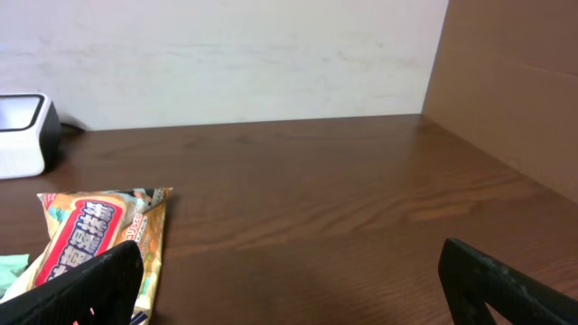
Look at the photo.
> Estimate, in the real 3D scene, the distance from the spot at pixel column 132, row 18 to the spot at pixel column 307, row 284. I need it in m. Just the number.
0.470
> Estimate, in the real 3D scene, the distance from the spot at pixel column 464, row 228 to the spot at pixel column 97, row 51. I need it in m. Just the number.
0.591
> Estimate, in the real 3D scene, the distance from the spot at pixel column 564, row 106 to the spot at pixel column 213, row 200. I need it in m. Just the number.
0.495
